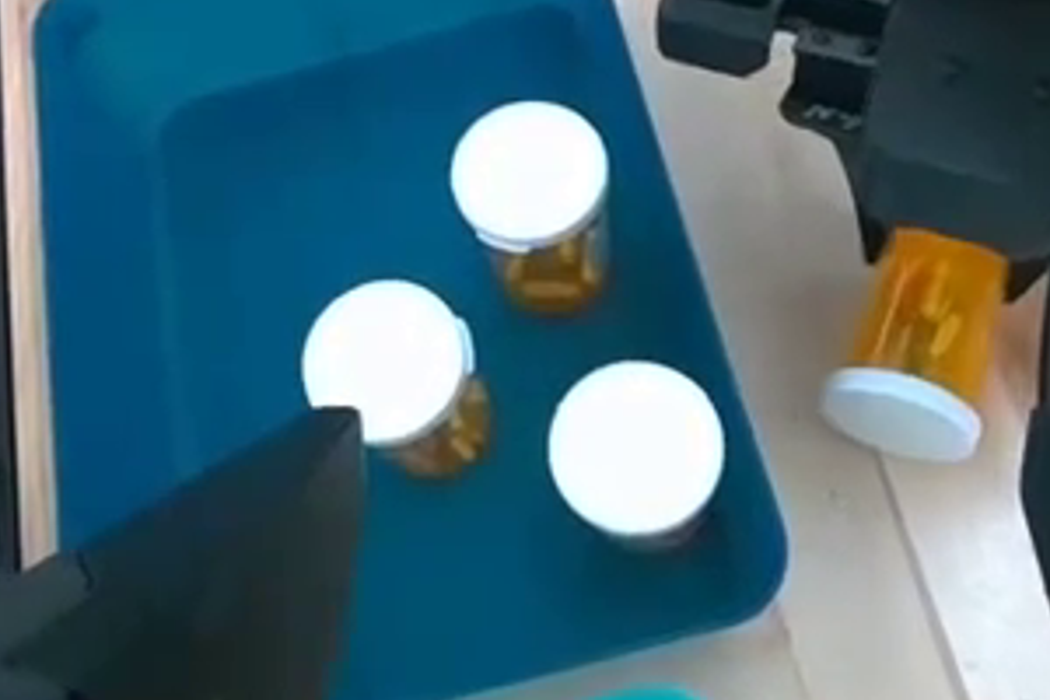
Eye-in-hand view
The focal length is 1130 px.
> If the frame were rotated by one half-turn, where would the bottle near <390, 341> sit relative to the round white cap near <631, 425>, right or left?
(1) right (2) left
(1) right
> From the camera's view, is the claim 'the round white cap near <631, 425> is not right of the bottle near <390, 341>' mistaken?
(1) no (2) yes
(2) yes
